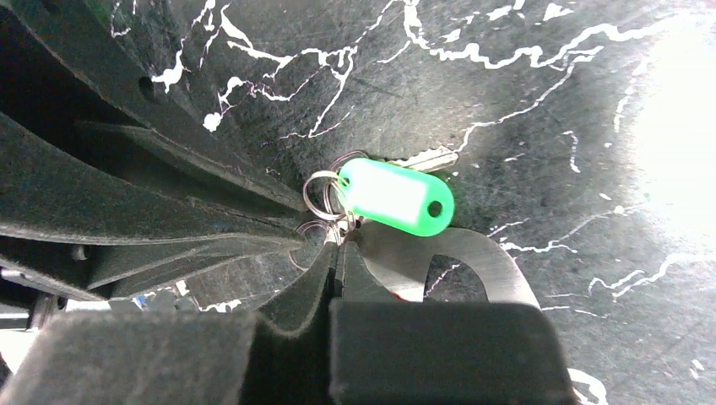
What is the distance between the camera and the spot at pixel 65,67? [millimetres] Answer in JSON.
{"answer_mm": 84}
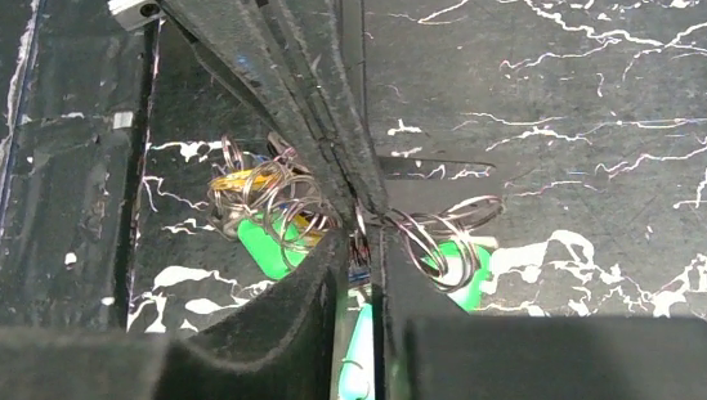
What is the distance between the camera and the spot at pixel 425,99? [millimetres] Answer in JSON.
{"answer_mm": 281}
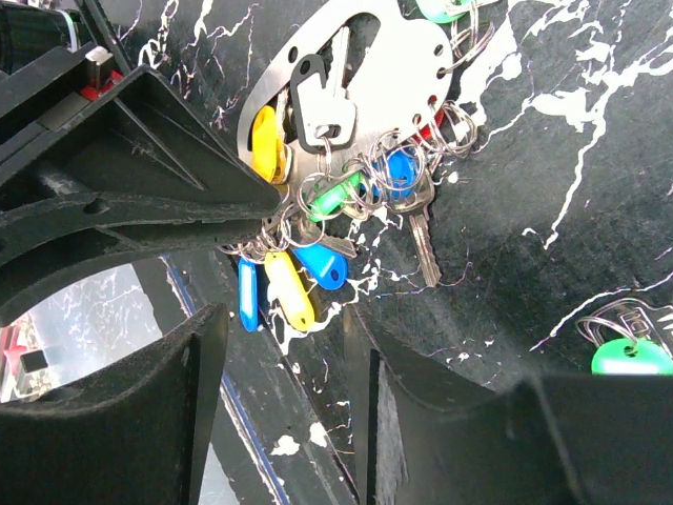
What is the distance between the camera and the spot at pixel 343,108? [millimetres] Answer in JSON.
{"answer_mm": 195}
